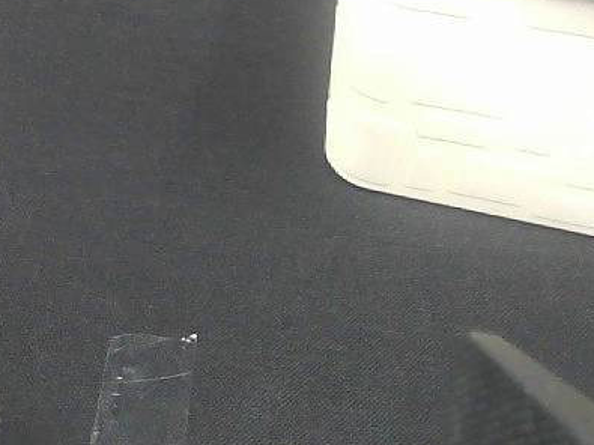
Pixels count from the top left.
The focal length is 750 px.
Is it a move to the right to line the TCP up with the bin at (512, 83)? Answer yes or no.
Yes.

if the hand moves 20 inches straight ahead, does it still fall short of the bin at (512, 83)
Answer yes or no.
No.

